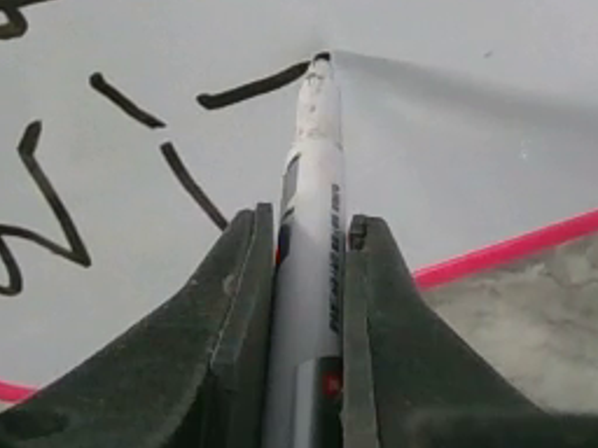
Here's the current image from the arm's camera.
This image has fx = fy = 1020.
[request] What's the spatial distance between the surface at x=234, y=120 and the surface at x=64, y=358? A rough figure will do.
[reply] Somewhere around 9cm.
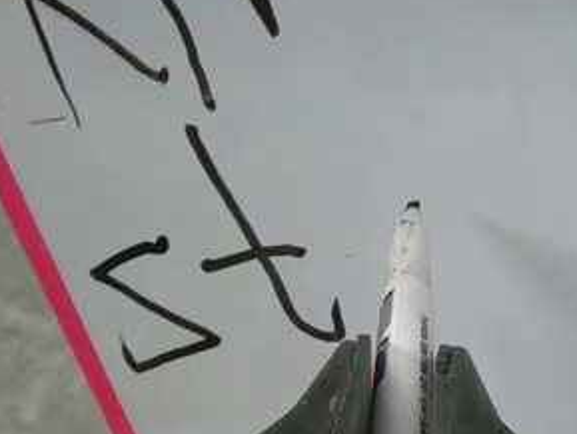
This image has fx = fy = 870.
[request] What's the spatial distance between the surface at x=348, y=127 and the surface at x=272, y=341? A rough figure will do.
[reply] Somewhere around 7cm.
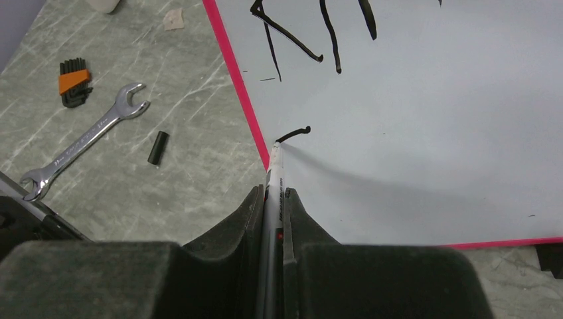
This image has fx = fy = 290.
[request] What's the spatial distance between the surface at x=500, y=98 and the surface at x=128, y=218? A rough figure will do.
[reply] Somewhere around 38cm.
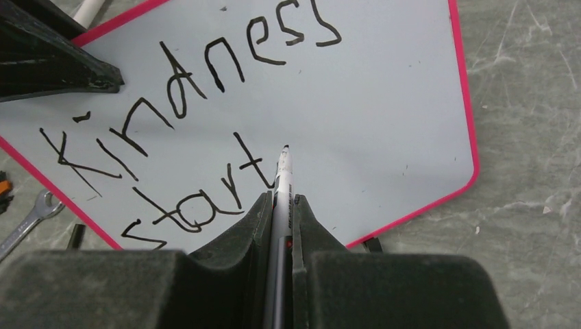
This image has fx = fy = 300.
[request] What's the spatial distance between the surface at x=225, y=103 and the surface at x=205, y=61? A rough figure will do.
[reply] Somewhere around 3cm.
